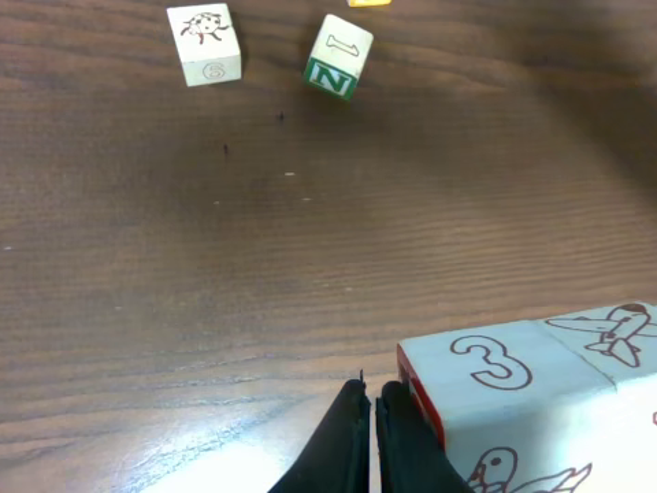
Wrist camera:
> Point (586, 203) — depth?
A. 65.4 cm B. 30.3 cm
B
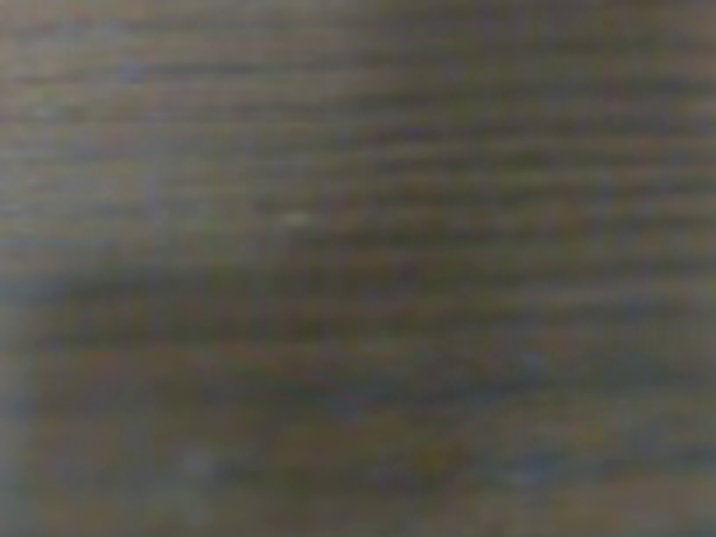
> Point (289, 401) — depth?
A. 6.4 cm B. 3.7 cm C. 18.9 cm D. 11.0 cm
D
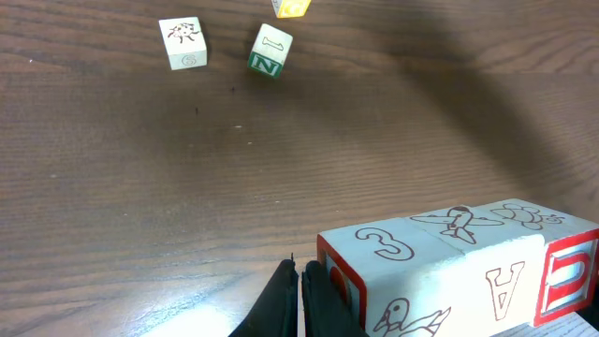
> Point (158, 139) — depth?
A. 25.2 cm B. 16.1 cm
A
